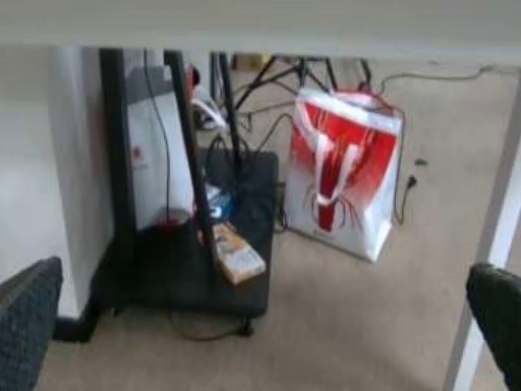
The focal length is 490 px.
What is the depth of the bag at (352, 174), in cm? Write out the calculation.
Actual size: about 28.4 cm
Edges: (289, 167), (395, 179)
Size in pixels = sqrt((395 - 289)^2 + (179 - 167)^2) = 107 px
Distance = focal length * actual size / size in pixels = 490 * 28.4 / 107 = 130.1 cm
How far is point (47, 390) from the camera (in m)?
1.03
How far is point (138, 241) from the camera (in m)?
1.29
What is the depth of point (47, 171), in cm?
98.0
